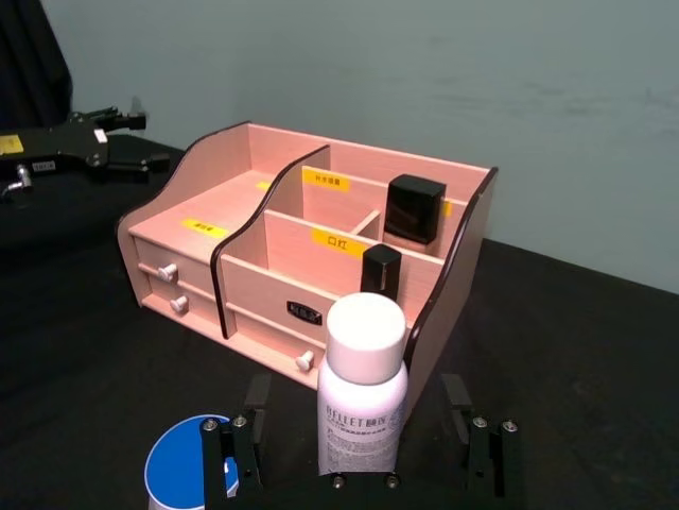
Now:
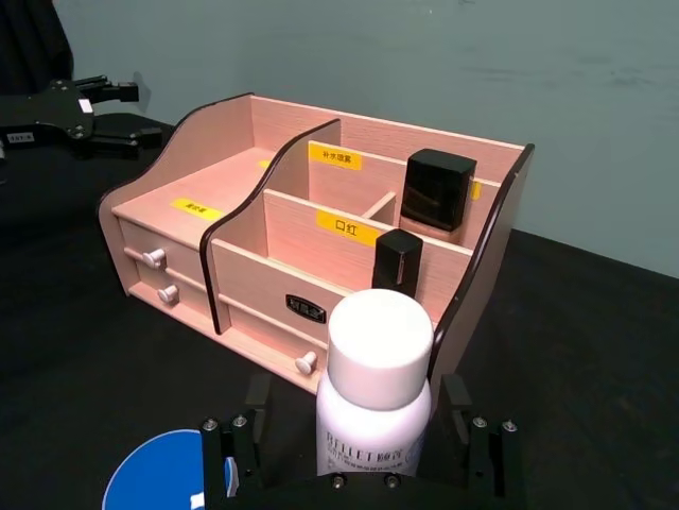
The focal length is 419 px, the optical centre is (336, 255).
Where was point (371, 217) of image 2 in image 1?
[359, 233]
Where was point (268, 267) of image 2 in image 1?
[271, 278]
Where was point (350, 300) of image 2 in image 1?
[341, 302]
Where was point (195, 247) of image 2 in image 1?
[206, 261]
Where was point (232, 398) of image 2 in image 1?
[241, 394]
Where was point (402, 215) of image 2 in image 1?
[385, 231]
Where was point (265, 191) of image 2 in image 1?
[266, 211]
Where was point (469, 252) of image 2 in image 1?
[441, 262]
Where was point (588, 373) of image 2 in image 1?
[549, 364]
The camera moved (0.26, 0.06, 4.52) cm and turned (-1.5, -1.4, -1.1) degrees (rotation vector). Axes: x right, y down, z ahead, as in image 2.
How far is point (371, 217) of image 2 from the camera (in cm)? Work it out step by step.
Same point in image 1: (359, 233)
Lens distortion: small
Corrected for the turn = (359, 233) rotated by (1.5, 1.4, 1.1) degrees = (370, 222)
Disparity in y = 222 - 217 = 5 px, too small to triangulate
Depth by eye: about 29.5 cm
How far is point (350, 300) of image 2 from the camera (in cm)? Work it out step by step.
Same point in image 1: (341, 302)
Lens distortion: small
Corrected for the turn = (341, 302) rotated by (1.5, 1.4, 1.1) degrees = (350, 291)
Disparity in y = 291 - 300 = -9 px, too small to triangulate
Depth by eye: about 14.8 cm
